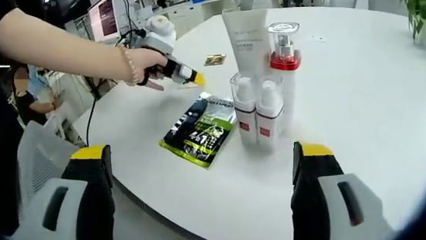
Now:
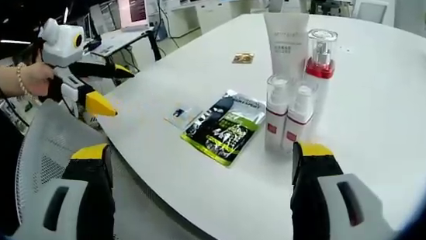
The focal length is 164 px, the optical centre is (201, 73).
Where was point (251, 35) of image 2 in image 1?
[222, 35]
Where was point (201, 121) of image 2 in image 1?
[177, 127]
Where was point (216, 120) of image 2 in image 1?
[191, 124]
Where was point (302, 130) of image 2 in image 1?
[274, 124]
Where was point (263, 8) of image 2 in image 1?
[235, 7]
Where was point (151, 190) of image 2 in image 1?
[139, 199]
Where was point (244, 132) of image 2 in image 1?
[220, 132]
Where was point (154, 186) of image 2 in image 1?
[140, 194]
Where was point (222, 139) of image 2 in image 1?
[199, 142]
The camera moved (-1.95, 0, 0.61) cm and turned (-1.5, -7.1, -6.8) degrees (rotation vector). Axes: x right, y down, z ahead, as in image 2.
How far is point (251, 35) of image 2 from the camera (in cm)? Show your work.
Match in image 1: (222, 35)
Lens distortion: small
Corrected for the turn = (222, 35) rotated by (1.5, 7.1, 6.8) degrees = (248, 33)
Shift in x = 248 - 251 = -3 px, too small to triangulate
Estimated depth ~ 71.4 cm
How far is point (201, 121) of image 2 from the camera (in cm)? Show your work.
Match in image 1: (177, 127)
Lens distortion: small
Corrected for the turn = (177, 127) rotated by (1.5, 7.1, 6.8) degrees = (192, 120)
Shift in x = 192 - 201 = -9 px, too small to triangulate
Estimated depth ~ 31.4 cm
